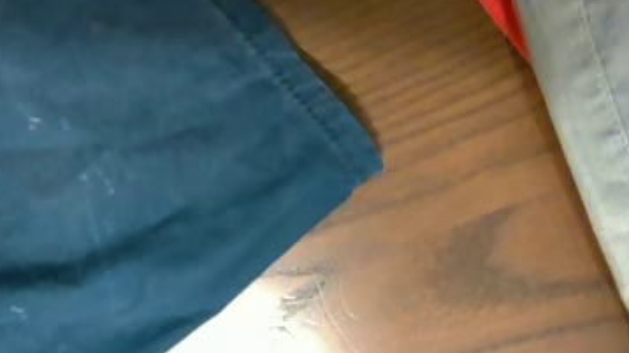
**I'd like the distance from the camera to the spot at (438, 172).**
It's roughly 0.232 meters from the lens.

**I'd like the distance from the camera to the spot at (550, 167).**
It's roughly 0.237 meters from the lens.

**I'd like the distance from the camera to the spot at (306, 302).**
It's roughly 0.232 meters from the lens.

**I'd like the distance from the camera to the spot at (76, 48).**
It's roughly 0.207 meters from the lens.

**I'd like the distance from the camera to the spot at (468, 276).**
It's roughly 0.239 meters from the lens.

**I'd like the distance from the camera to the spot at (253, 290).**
It's roughly 0.229 meters from the lens.

